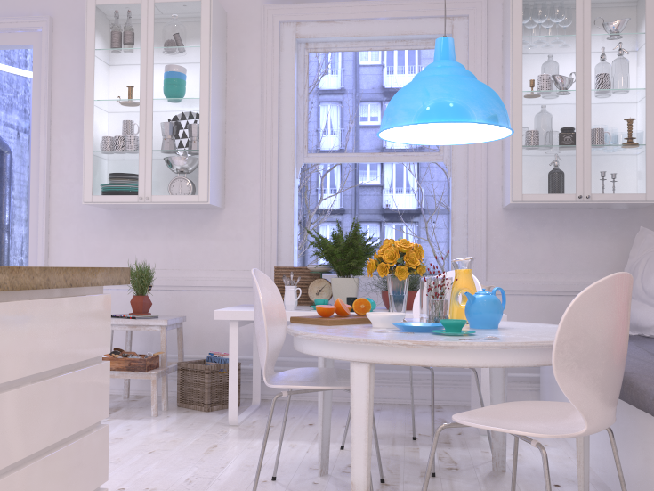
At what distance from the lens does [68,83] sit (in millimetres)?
5351

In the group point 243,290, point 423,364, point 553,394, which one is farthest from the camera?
point 243,290

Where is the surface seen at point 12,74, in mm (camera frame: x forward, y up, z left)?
(6287, 1379, 2535)

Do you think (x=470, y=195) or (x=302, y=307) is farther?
(x=470, y=195)

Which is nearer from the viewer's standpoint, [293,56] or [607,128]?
[607,128]

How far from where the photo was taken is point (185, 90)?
15.9ft

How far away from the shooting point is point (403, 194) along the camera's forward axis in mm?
8428

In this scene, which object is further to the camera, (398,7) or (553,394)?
(398,7)

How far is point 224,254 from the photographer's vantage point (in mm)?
5202

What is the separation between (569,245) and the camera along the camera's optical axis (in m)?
4.97

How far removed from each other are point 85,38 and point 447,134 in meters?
2.60

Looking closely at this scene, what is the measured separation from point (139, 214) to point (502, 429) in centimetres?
377

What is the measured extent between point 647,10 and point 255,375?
3131 millimetres

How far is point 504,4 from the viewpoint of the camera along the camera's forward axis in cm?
499

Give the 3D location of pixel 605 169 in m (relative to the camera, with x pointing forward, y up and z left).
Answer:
(4.58, 0.43, -1.60)

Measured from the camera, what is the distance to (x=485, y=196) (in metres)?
5.02

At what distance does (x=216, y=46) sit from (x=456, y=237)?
1.95m

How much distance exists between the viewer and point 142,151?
4872 mm

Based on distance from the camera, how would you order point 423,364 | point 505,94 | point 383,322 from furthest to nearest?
point 505,94, point 383,322, point 423,364

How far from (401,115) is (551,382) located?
2012mm

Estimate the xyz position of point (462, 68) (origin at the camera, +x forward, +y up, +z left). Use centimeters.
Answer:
(326, 73, -55)

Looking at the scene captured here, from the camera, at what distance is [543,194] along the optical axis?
15.1 ft

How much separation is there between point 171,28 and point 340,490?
312cm
